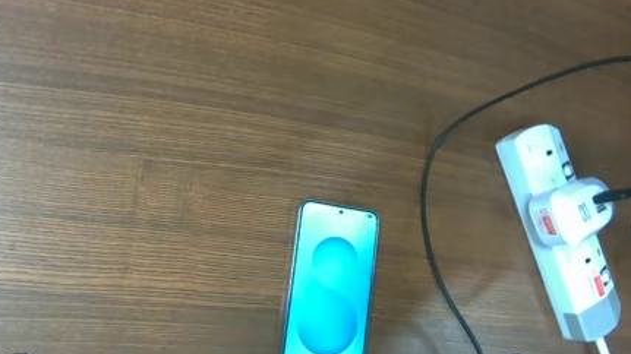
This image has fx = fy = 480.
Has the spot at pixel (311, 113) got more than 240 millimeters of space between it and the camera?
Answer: Yes.
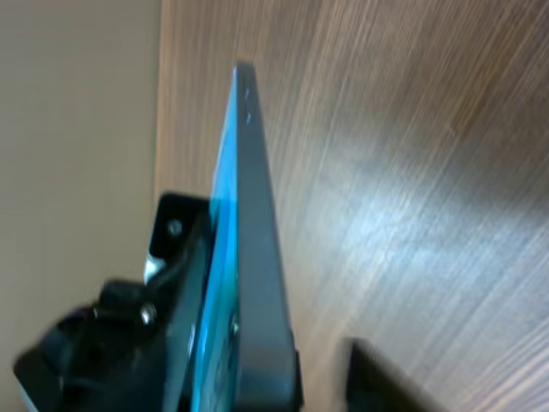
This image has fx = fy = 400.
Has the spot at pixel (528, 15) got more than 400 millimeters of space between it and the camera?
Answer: No.
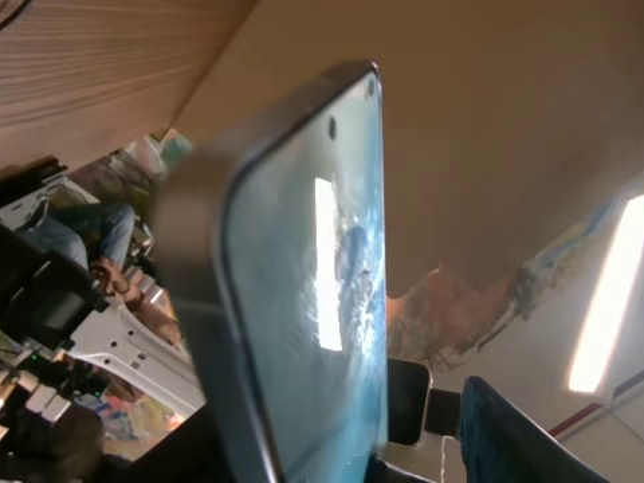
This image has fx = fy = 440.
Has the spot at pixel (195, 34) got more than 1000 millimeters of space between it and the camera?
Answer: No.
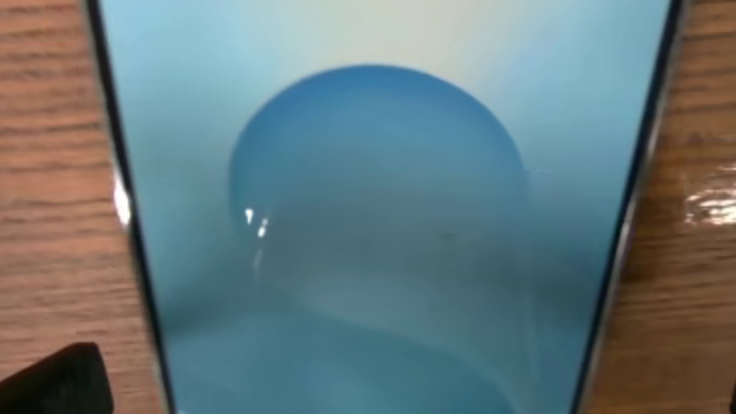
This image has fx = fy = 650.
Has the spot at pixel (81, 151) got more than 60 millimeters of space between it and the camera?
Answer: Yes.
